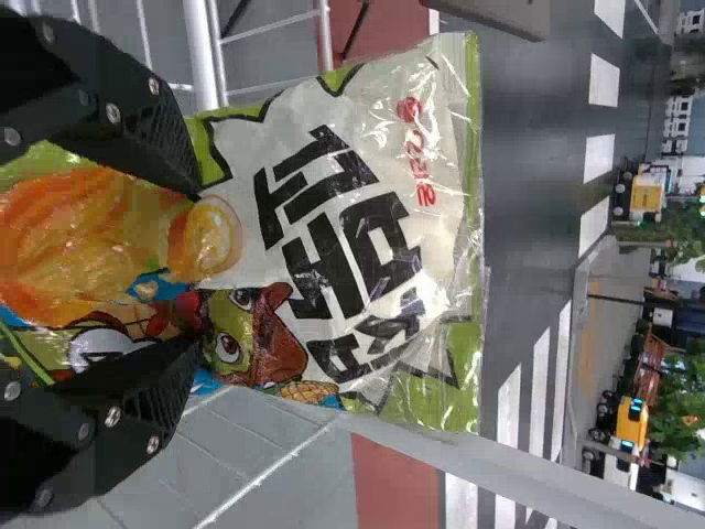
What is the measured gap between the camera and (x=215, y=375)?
0.592 ft

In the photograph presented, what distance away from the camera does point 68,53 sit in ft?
0.32

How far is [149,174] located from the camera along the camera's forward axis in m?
0.14

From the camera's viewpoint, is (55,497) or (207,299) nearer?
(55,497)

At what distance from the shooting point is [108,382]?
5.14 inches

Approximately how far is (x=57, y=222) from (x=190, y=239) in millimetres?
47

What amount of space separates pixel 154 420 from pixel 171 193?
0.283 feet

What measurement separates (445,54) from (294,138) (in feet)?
0.22

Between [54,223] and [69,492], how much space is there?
0.319ft

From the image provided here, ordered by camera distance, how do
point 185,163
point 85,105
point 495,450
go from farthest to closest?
1. point 495,450
2. point 185,163
3. point 85,105

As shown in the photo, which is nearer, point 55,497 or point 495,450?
point 55,497

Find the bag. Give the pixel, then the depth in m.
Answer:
[331,209], 0.160 m

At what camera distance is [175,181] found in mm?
151

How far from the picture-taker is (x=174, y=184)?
0.15 meters

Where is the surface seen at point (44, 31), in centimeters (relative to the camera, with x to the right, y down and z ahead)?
(-6.7, -5.0, 9.2)

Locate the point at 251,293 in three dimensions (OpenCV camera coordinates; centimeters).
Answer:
(-4.0, 1.2, 16.5)

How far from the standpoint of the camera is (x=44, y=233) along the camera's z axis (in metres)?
0.16

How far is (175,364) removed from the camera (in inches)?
6.04
